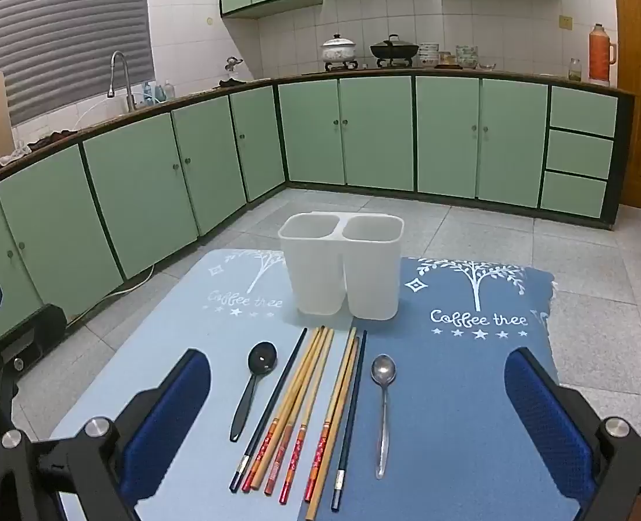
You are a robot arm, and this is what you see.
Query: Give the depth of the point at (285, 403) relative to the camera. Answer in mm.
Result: approximately 364 mm
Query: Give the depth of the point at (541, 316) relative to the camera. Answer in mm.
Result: approximately 444 mm
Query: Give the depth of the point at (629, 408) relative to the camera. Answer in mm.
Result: approximately 679 mm
